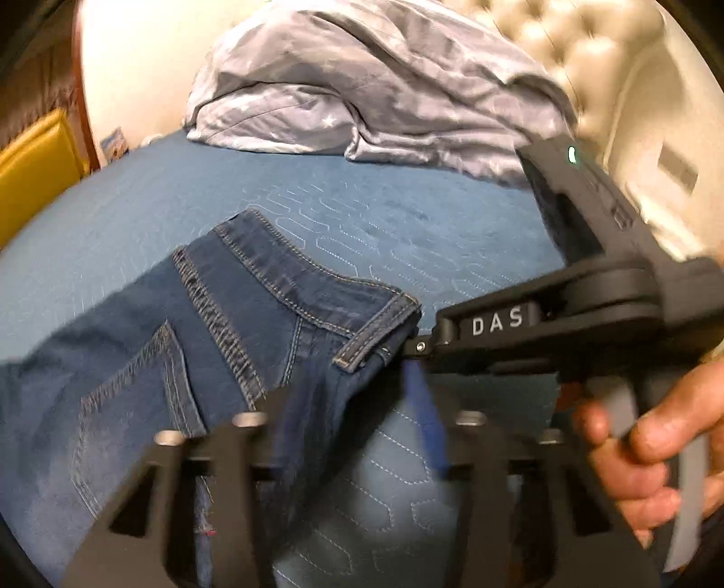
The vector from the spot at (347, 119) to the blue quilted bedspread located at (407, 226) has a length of 29.8 cm.
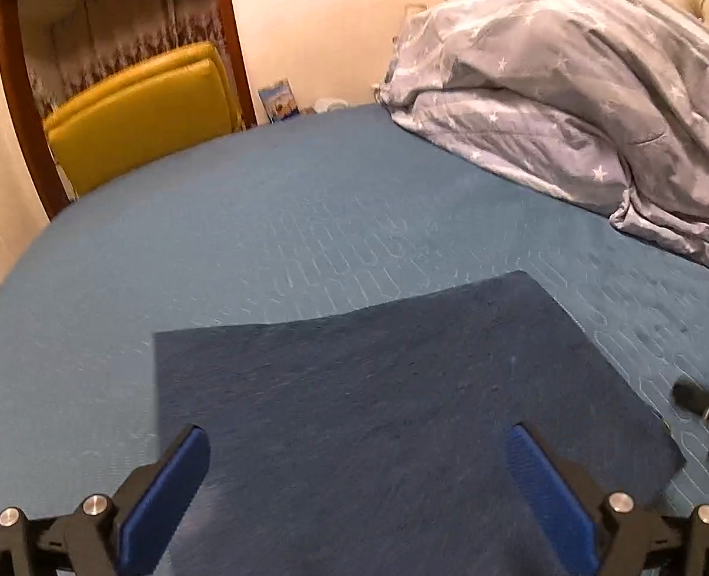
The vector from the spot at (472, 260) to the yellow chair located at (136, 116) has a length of 155.4 cm.
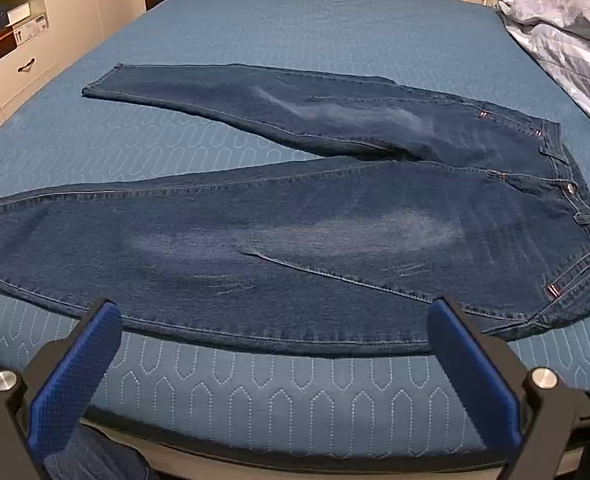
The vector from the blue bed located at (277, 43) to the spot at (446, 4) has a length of 98.0 cm.
